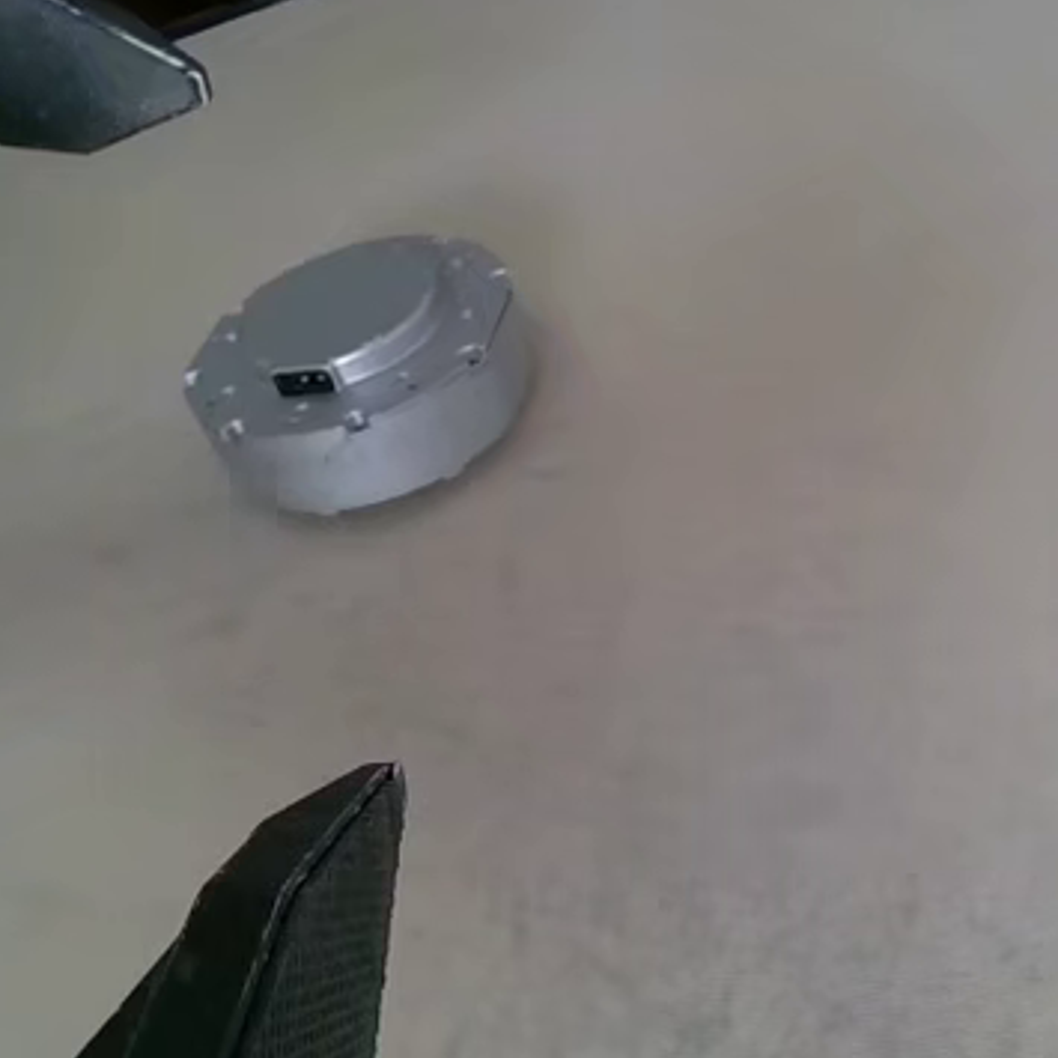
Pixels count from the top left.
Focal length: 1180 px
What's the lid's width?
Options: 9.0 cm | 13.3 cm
9.0 cm
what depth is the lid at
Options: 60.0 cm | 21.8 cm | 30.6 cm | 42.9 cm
30.6 cm
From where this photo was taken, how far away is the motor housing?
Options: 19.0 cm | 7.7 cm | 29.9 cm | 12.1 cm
29.9 cm
